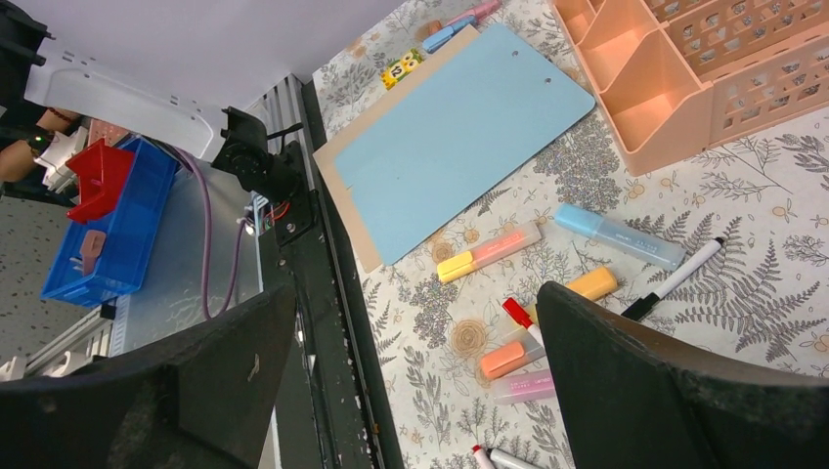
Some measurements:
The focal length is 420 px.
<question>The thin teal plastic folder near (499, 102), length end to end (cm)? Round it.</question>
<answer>About 31 cm, I think.</answer>
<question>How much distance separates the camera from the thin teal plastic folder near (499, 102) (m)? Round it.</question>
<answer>Its depth is about 0.53 m.</answer>
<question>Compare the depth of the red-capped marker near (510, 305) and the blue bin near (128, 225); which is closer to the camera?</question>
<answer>That would be the red-capped marker.</answer>
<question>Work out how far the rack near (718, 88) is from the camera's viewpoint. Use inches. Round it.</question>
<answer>Approximately 13 in.</answer>
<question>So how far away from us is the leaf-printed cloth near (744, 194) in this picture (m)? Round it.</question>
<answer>I'd say 0.36 m.</answer>
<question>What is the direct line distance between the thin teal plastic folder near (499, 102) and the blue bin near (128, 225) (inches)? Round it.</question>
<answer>Looks like 29 in.</answer>
